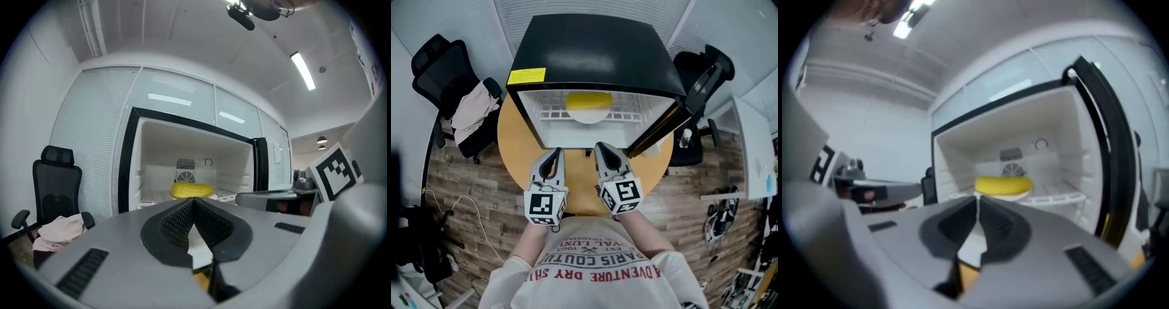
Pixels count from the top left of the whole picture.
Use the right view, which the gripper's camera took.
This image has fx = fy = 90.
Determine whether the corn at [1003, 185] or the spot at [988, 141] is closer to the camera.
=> corn at [1003, 185]
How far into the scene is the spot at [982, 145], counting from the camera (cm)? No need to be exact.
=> 39
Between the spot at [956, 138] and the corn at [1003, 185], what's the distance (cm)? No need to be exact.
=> 19
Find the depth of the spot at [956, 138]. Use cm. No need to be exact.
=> 28
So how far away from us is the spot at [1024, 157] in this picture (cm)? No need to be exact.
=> 31
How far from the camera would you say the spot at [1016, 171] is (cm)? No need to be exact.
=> 32
